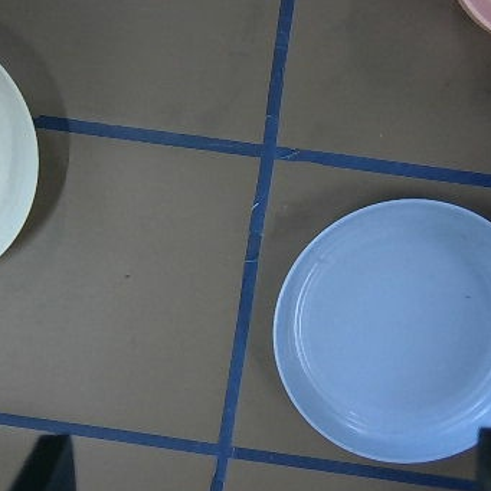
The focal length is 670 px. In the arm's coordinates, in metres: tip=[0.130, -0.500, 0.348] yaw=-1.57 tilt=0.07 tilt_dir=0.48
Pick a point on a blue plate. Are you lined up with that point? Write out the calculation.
Blue plate: pixel (409, 324)
Going straight down, the gripper lands at: (253, 256)
Error right in the image ≈ 0.119 m
Error up in the image ≈ -0.056 m
Image right, in the arm's axes = (cos(yaw), sin(yaw)) = (cos(-1.57), sin(-1.57)) = (0.001, -1.000)
Image up, in the arm's axes = (-sin(yaw), cos(yaw)) = (1.000, 0.001)
Move = error right · image right + error up · image up = 0.119 · (0.001, -1.000) + (-0.056) · (1.000, 0.001) = (-0.056, -0.119) m
New position = tip + move = (0.130, -0.500) + (-0.056, -0.119) = (0.074, -0.619) m
Length of the move = √((-0.056)² + (-0.119)²) = 0.132 m
Lined up (within 0.02 m)? 0.132 ≥ 0.02, so no
